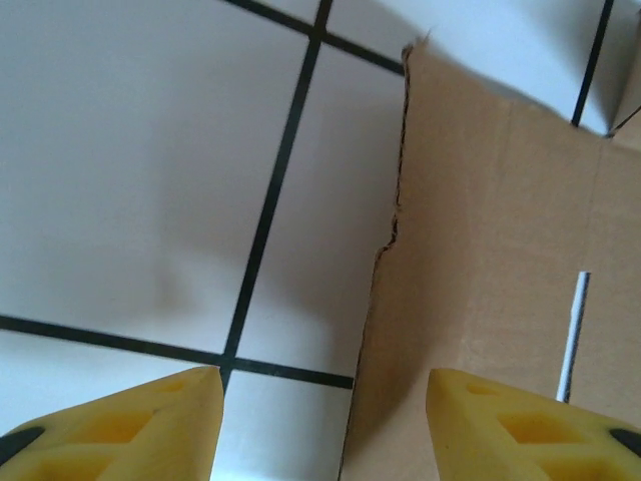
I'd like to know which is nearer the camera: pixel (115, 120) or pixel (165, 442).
pixel (165, 442)

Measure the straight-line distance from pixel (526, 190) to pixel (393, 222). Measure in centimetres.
roughly 5.3 cm

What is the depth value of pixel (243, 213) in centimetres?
roughly 11.5 cm

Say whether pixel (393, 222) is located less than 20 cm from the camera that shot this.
yes

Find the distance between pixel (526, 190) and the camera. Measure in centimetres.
roughly 14.0 cm

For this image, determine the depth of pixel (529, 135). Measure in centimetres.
roughly 13.8 cm

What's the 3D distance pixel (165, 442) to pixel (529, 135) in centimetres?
roughly 14.2 cm

